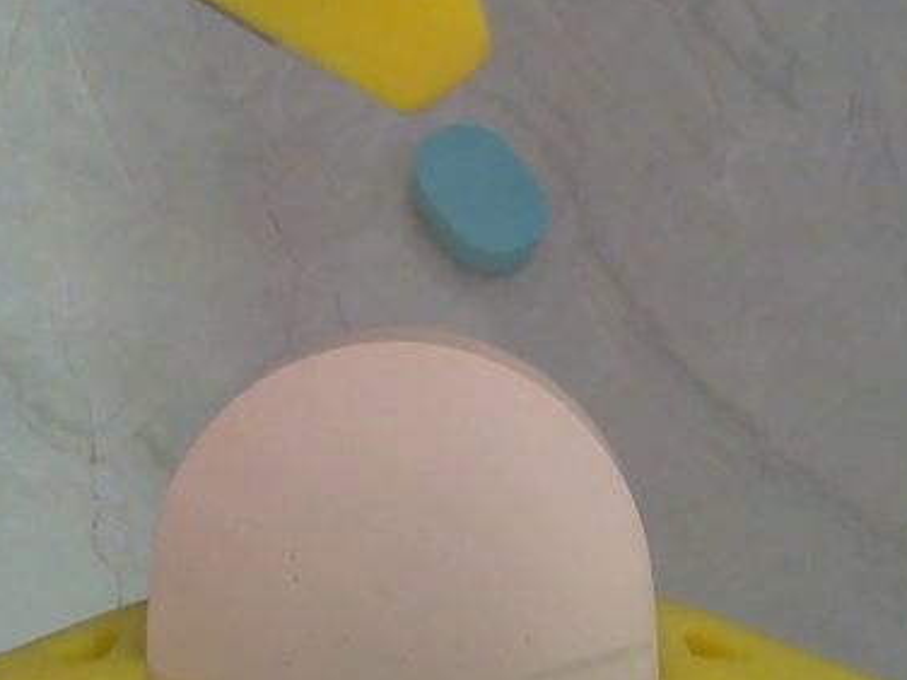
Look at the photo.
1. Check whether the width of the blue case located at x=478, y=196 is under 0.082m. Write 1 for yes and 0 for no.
1
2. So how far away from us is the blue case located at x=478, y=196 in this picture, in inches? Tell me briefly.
Relative to the camera, the blue case located at x=478, y=196 sits at a depth of 14.1in.
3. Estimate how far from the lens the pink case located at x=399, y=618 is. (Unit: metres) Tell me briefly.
The pink case located at x=399, y=618 sits 0.071m from the camera.
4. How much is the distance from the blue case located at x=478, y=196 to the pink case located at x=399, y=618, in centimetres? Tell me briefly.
From the blue case located at x=478, y=196 to the pink case located at x=399, y=618 it is 29.6cm.
